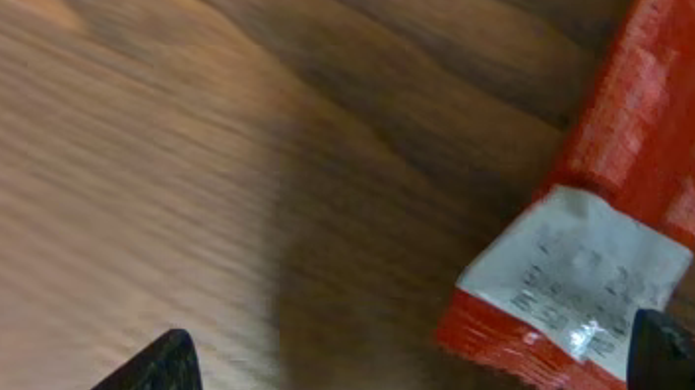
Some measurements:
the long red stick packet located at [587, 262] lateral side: Right
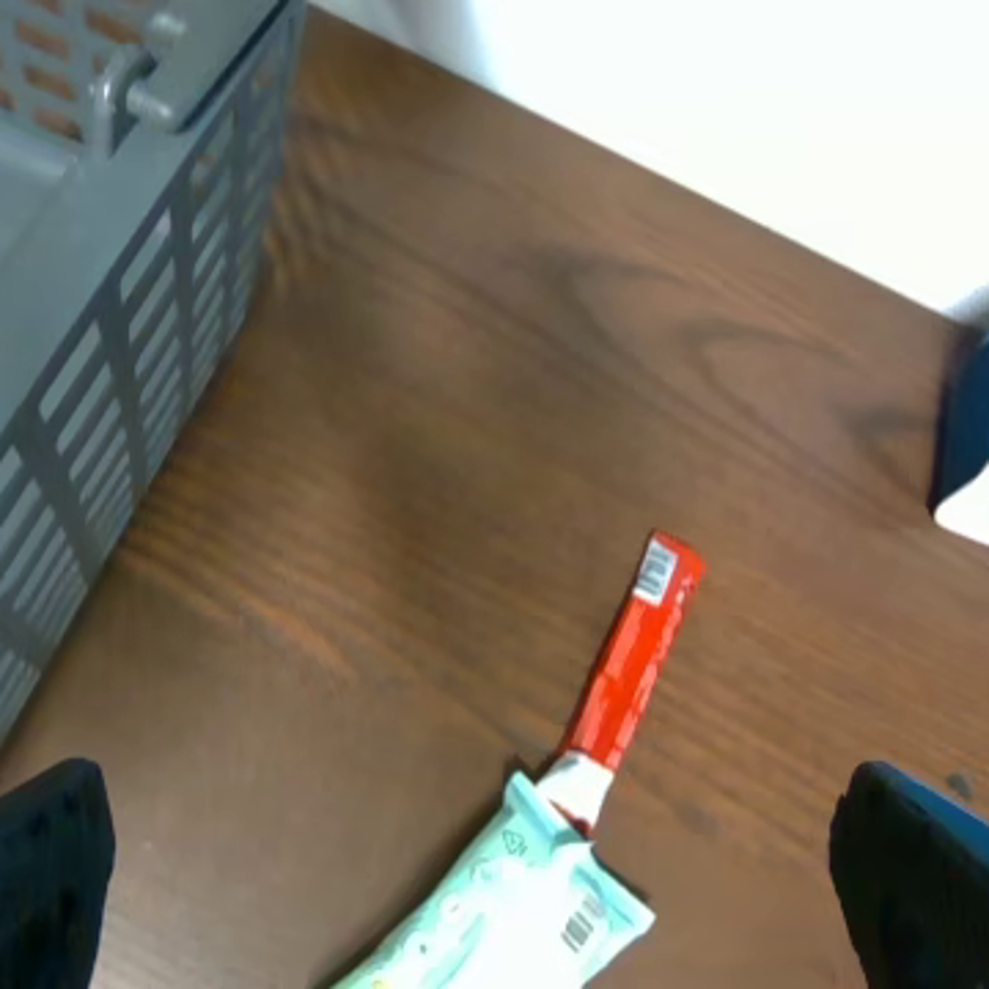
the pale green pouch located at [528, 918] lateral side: Right
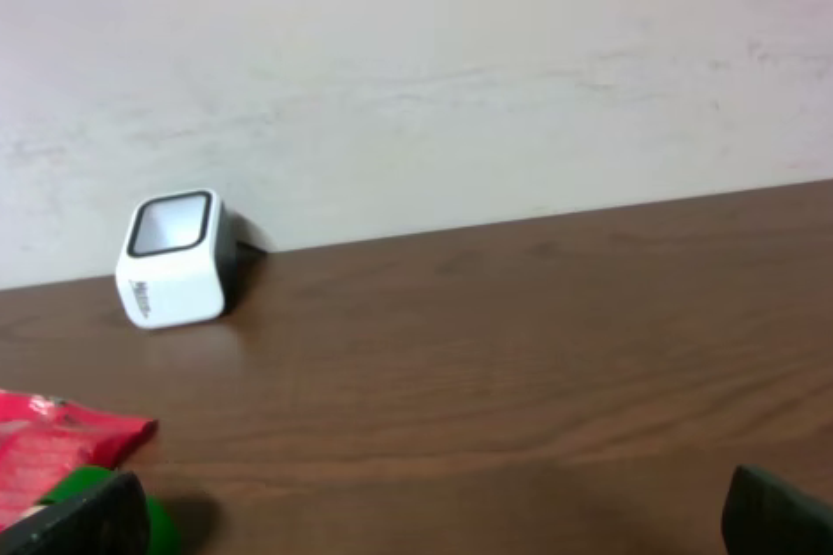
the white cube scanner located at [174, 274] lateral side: Left
